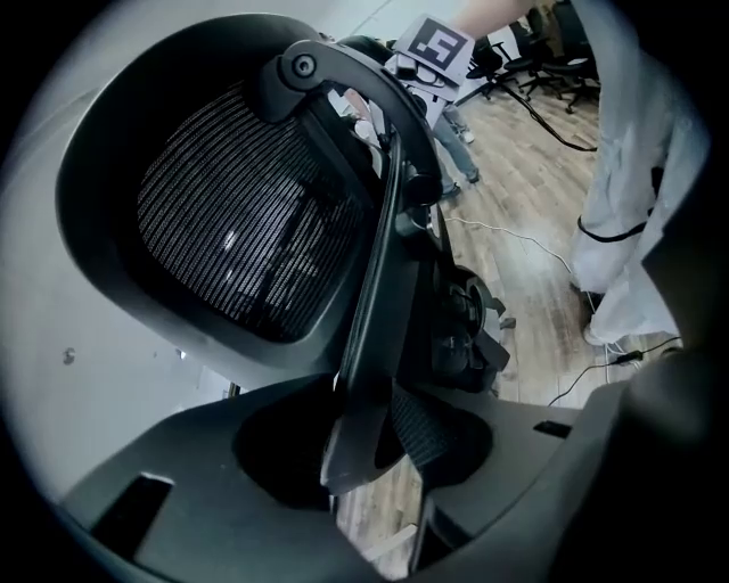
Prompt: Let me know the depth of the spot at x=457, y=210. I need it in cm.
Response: 131.7 cm

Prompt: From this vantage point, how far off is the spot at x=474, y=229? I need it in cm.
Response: 113.6 cm

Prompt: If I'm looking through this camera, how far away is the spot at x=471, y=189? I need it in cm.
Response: 126.4 cm

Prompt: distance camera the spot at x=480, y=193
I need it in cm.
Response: 118.0 cm

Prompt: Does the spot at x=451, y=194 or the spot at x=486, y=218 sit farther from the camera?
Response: the spot at x=451, y=194

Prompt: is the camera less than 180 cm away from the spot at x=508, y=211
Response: yes

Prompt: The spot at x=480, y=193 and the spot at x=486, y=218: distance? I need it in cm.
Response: 31.1 cm

